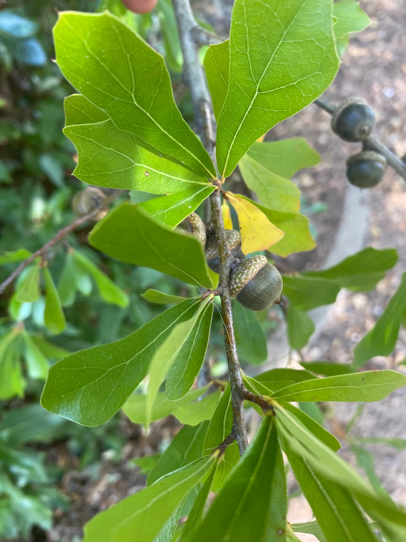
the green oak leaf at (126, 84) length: 51 millimeters
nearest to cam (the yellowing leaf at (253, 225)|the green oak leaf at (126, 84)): the green oak leaf
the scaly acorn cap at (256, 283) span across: 15 millimeters
